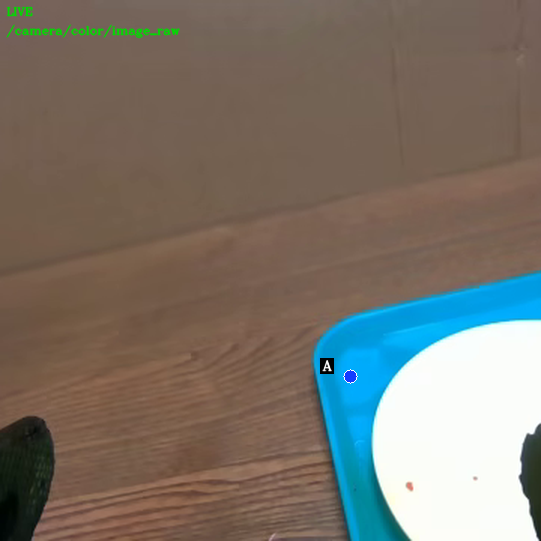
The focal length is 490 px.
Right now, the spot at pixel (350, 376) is 0.245 m from the gripper tips.
